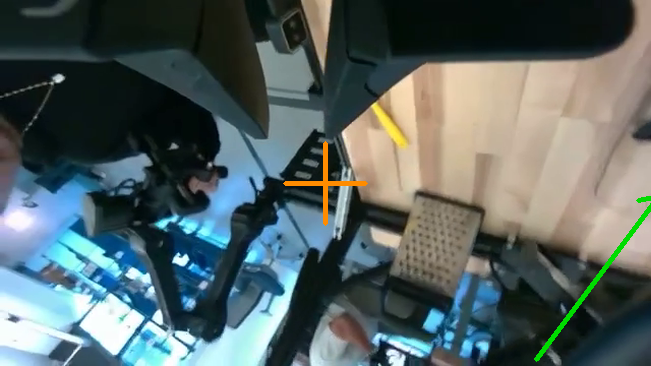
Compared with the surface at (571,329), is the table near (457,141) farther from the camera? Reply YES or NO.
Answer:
YES
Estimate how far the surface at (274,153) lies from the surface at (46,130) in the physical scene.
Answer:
Roughly 2058 mm
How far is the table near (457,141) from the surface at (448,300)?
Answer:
Roughly 246 mm
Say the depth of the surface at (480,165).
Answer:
Roughly 504 mm
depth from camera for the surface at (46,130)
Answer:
Roughly 474 mm
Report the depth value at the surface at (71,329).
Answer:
Roughly 4663 mm
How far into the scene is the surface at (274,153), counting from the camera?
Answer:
Roughly 2528 mm
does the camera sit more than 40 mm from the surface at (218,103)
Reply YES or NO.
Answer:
YES
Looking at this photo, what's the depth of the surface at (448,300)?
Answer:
Roughly 510 mm
